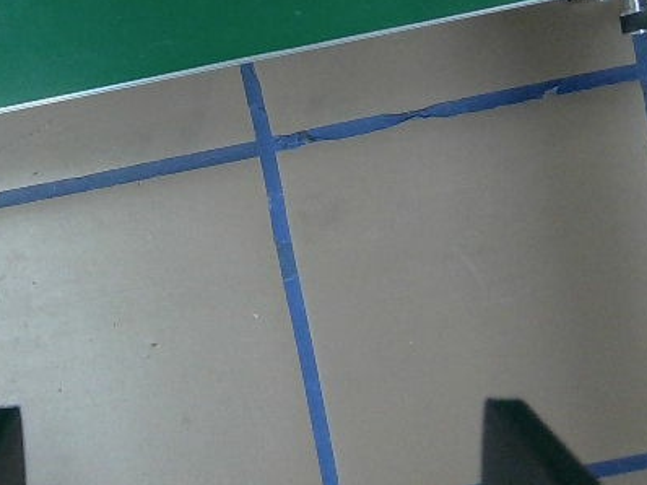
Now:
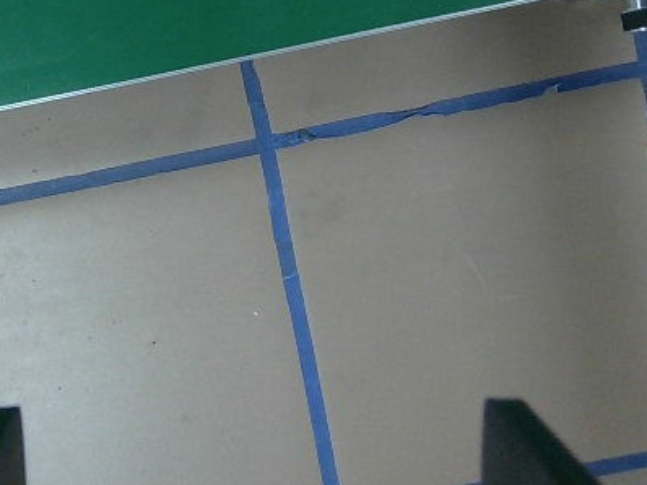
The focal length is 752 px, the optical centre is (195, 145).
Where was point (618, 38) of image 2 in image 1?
[617, 40]
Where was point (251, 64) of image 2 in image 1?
[251, 66]
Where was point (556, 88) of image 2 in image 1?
[556, 90]
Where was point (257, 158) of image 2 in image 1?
[258, 160]
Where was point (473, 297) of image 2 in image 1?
[474, 298]
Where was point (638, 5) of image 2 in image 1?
[636, 8]
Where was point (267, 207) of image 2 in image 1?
[267, 209]
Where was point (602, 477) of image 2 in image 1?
[603, 479]
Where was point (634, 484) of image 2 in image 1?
out of view
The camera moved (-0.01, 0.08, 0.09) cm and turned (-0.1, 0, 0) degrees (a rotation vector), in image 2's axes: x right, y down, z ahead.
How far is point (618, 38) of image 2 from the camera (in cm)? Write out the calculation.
Match in image 1: (617, 40)
Lens distortion: small
Without the rotation = (617, 40) rotated by (0.1, 0, 0) degrees = (617, 39)
Shift in x = 617 - 618 = -1 px, too small to triangulate
Estimated depth: about 46.7 cm
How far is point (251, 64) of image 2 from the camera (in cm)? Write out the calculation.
Match in image 1: (251, 66)
Lens distortion: small
Without the rotation = (251, 66) rotated by (0.1, 0, 0) degrees = (251, 65)
Shift in y = 65 - 64 = 1 px, too small to triangulate
Estimated depth: about 47.7 cm
